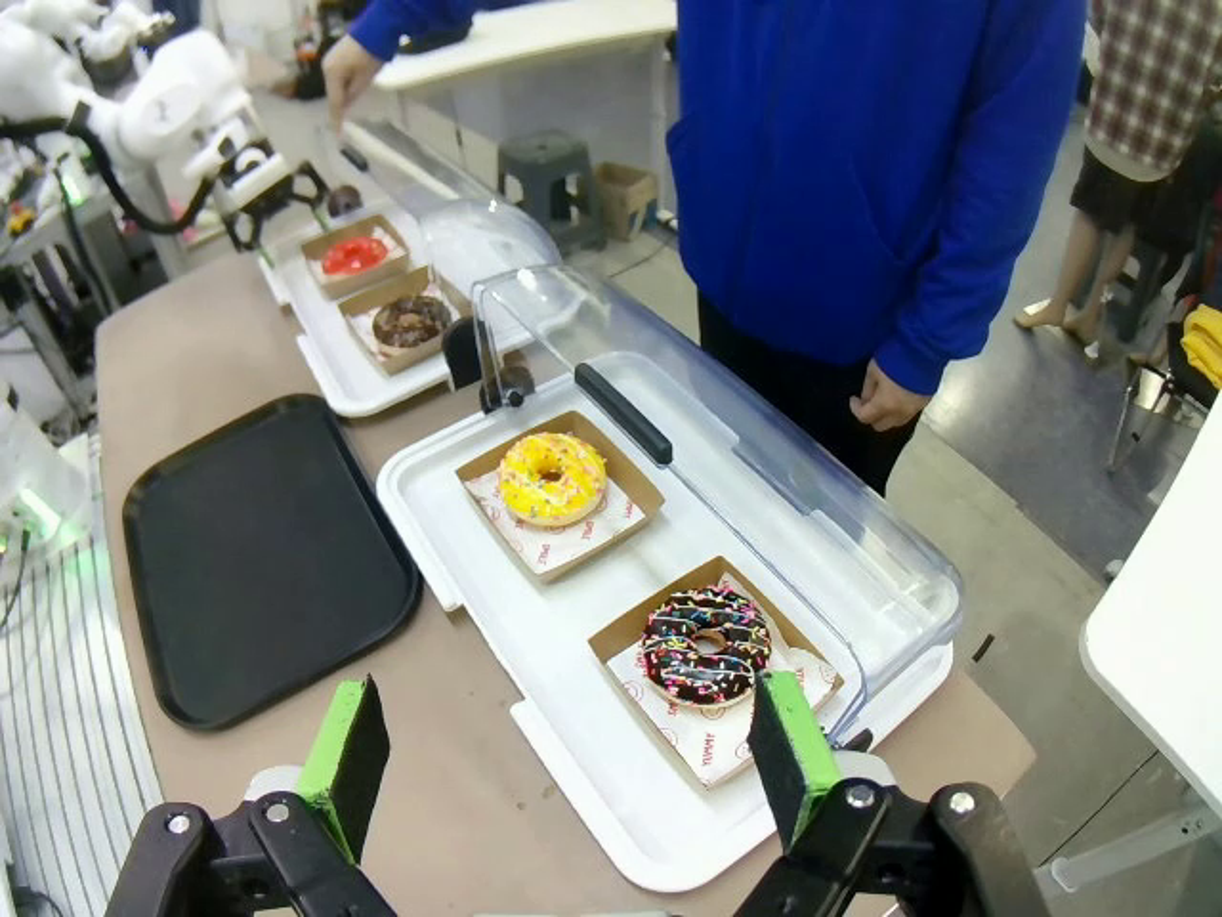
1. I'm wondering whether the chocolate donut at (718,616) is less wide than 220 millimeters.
yes
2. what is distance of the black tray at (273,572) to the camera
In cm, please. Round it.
around 58 centimeters
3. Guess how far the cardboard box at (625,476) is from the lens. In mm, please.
around 605 millimeters
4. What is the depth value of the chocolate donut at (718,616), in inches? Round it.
around 19 inches
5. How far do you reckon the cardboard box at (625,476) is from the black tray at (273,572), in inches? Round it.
around 13 inches
